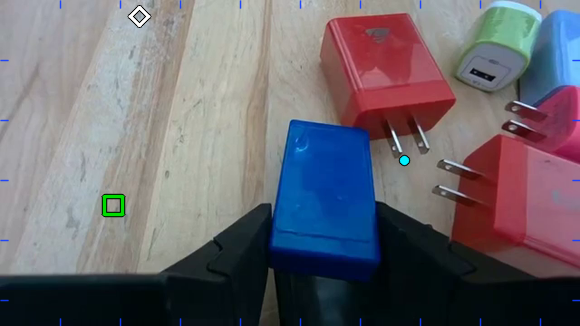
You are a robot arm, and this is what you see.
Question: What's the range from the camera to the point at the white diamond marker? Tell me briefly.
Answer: Estimated at 17 cm.

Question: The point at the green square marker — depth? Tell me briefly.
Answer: It's about 12 cm away.

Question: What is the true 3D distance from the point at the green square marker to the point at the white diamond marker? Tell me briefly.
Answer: They're about 11 cm apart.

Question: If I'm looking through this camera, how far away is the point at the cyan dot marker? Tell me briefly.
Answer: Around 14 cm.

